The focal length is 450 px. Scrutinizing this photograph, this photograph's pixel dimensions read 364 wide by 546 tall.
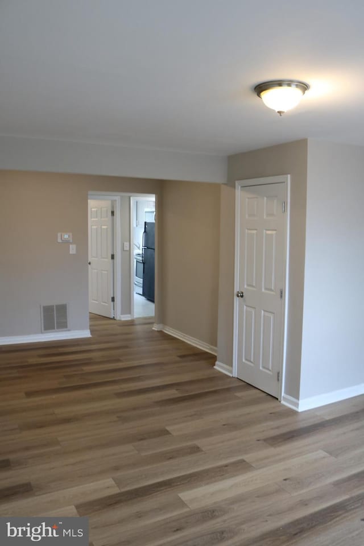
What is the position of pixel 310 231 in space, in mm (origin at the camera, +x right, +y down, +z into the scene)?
(1098, -356, 3854)

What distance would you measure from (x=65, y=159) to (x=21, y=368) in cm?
241

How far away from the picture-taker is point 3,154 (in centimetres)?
379

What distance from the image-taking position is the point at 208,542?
2340 mm

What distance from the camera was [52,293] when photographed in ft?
20.2

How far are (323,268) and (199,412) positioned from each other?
1664mm

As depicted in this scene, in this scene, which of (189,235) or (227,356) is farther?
(189,235)

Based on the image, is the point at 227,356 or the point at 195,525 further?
the point at 227,356

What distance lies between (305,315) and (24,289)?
3.78 metres

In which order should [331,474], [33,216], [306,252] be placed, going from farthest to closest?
[33,216] → [306,252] → [331,474]

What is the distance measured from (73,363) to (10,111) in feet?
10.2

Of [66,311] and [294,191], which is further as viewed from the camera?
[66,311]

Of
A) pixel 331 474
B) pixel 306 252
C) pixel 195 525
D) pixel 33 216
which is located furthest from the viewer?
pixel 33 216

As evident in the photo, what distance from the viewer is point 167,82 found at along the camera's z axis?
2.34 meters

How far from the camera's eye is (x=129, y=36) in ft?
5.82

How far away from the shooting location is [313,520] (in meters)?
2.53

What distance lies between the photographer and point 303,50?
6.27ft

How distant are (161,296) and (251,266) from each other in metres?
2.61

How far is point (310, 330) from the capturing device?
3.94 m

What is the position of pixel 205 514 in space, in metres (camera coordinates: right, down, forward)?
(0.13, 1.37, 2.56)

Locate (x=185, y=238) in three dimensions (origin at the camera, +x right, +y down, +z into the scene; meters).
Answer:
(0.05, -0.47, 6.19)

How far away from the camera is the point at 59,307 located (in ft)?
20.4

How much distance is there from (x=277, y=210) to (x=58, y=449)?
8.81 ft
